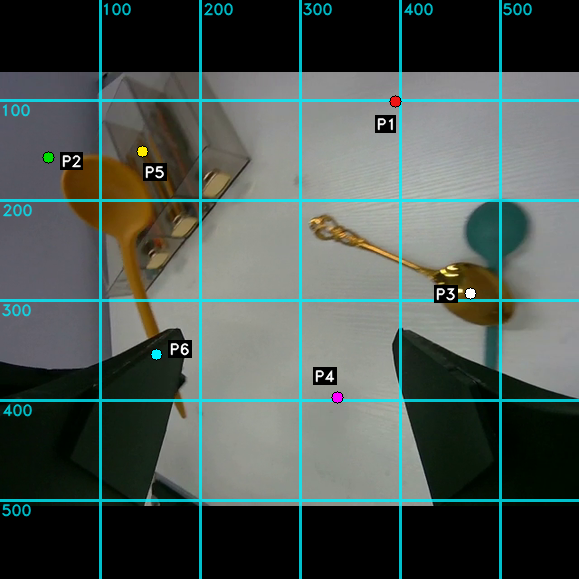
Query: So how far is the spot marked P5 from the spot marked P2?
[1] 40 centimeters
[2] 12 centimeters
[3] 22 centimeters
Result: 3
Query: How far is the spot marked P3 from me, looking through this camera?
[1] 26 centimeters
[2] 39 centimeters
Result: 1
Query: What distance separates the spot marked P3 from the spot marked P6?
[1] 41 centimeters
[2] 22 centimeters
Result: 2
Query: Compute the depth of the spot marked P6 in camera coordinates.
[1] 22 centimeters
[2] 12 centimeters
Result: 2
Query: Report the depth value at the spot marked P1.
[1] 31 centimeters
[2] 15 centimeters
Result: 1
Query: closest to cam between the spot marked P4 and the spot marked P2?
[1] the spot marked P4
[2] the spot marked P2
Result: 1
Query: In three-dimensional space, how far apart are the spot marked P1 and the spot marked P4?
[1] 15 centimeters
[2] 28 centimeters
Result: 2
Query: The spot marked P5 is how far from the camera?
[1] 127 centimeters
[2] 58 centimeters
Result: 2
